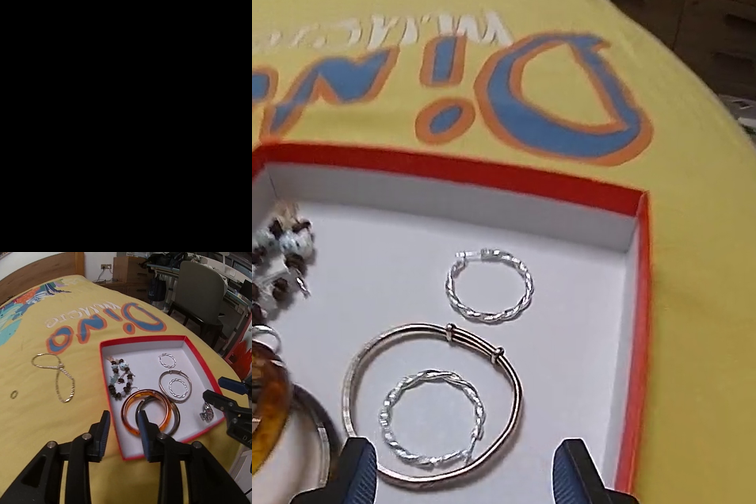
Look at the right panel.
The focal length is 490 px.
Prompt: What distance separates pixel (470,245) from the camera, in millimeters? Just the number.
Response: 239

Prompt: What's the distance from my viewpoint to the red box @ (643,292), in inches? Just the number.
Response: 7.3

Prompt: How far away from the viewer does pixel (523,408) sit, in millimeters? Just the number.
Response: 183

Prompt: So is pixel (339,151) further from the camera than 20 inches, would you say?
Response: no

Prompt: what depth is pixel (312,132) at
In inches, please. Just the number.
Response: 11.9

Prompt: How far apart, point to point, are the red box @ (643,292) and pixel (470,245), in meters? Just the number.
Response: 0.090

